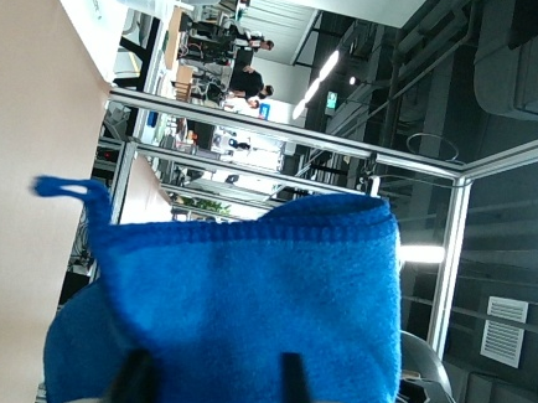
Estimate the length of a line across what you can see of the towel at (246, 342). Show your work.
True span ≈ 12.1 cm
Endpoints: (46, 342), (398, 342)
Apparent span = 398 - 46 = 352 px
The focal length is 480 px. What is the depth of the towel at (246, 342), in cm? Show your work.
Depth = focal length * true span / apparent span = 480 * 12.1 / 352 = 16.5 cm
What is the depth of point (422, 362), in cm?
39.4
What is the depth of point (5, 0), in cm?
76.1
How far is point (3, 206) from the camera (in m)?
0.910
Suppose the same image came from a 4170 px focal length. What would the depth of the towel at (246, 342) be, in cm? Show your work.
Depth = focal length * true span / apparent span = 4170 * 12.1 / 352 = 143.3 cm
